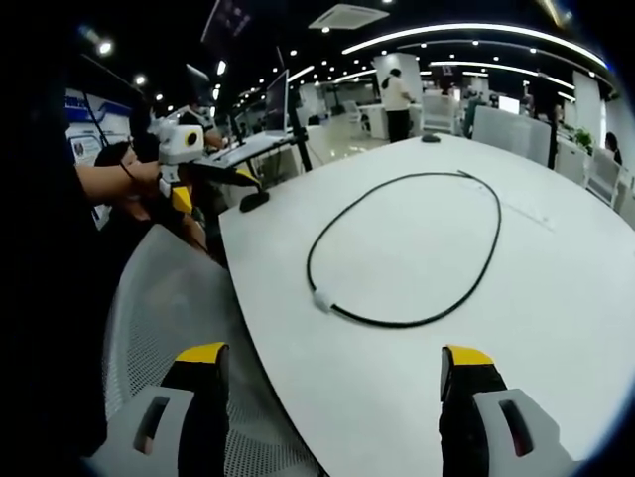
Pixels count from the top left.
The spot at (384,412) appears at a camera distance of 15.5 cm.
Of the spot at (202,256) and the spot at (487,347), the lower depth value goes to the spot at (487,347).
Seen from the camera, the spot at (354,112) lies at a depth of 386.9 cm.
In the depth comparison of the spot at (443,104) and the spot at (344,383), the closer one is the spot at (344,383).
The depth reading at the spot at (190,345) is 21.5 cm.
